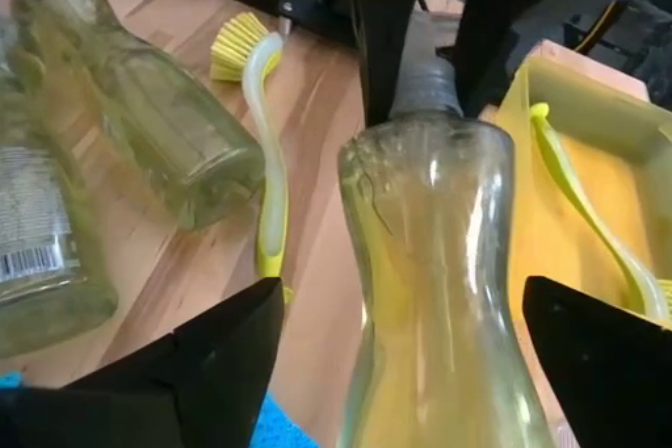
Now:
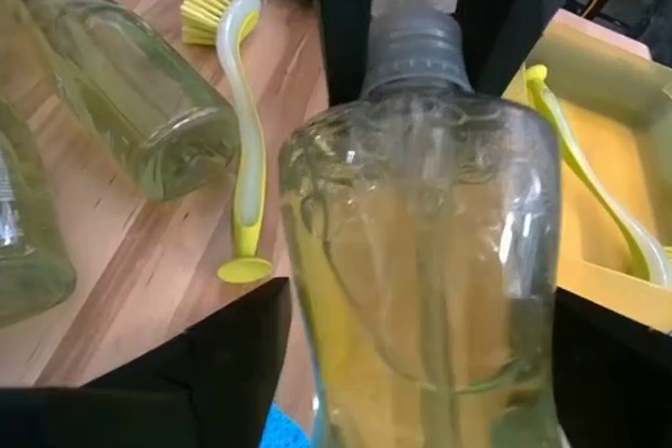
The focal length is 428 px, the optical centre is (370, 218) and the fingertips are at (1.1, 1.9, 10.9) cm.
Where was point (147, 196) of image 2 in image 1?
[178, 225]
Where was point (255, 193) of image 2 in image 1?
[278, 222]
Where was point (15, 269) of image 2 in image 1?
[66, 296]
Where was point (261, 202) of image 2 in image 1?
[284, 231]
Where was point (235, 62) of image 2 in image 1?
[259, 99]
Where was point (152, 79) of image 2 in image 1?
[190, 121]
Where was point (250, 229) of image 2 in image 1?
[273, 258]
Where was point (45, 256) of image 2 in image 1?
[94, 284]
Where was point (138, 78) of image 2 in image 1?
[177, 119]
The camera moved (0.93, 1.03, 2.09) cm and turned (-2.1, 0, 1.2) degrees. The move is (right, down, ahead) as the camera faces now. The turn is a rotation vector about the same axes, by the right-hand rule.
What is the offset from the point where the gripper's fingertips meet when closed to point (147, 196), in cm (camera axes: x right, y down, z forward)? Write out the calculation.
Same point in image 1: (178, 225)
Lens distortion: small
With the camera's turn undone = (178, 225) rotated by (2.1, 0, -1.2) degrees = (178, 213)
Disparity in x = 178 - 147 = 31 px
Pixels from centre = 178 - 370 = -192 px
Depth = (focal length * move right - pixels from centre * move ahead) / disparity = (428 * 0.93 - (-192) * 2.09) / 31 = (398.04 - (-401.28)) / 31 = 799.32 / 31 = 25.8 cm
Right of the camera: about -13.6 cm
Down from the camera: about -1.4 cm
From the fingertips = (right, down, depth) - fingertips = (-13.6, -1.4, 25.8) - (1.1, 1.9, 10.9) = (-14.7, -3.3, 14.9) cm
Between the fingers? no
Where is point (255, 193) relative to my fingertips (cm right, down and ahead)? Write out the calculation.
Same point in image 1: (278, 222)
Lens distortion: small
With the camera's turn undone = (278, 222) rotated by (2.1, 0, -1.2) degrees = (278, 208)
Disparity in x = 278 - 255 = 23 px
Pixels from centre = 278 - 370 = -92 px
Depth = (focal length * move right - pixels from centre * move ahead) / disparity = (428 * 0.93 - (-92) * 2.09) / 23 = (398.04 - (-192.28)) / 23 = 590.32 / 23 = 25.7 cm
Right of the camera = (x - centre x) * depth / focal length = (255 - 370) * 25.7 / 428 = -6.9 cm
Down from the camera = (y - centre y) * depth / focal length = (193 - 218) * 25.7 / 428 = -1.5 cm
From the fingertips = (right, down, depth) - fingertips = (-6.9, -1.5, 25.7) - (1.1, 1.9, 10.9) = (-8.0, -3.4, 14.8) cm
Between the fingers? no
